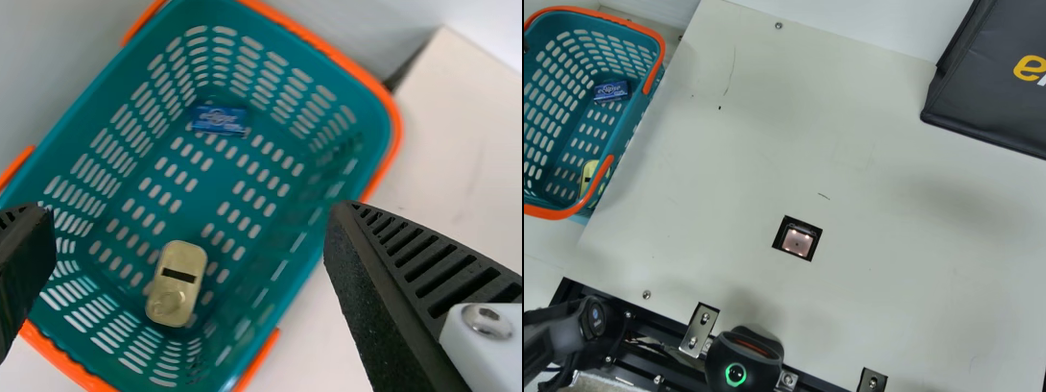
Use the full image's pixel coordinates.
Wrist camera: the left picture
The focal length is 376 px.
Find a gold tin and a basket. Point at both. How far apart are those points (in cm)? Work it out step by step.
Gold tin: at (177, 285), depth: about 45.6 cm
Basket: at (115, 89), depth: about 36.9 cm
Offset across the image: about 22.4 cm
Depth offset = 45.6 - 36.9 = 8.7 cm
Total distance = sqrt(offset across the image^2 + depth offset^2) = sqrt(22.4^2 + 8.7^2) = 24.0 cm
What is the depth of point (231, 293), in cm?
47.6
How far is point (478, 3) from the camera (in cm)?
39.7
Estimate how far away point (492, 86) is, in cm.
43.0
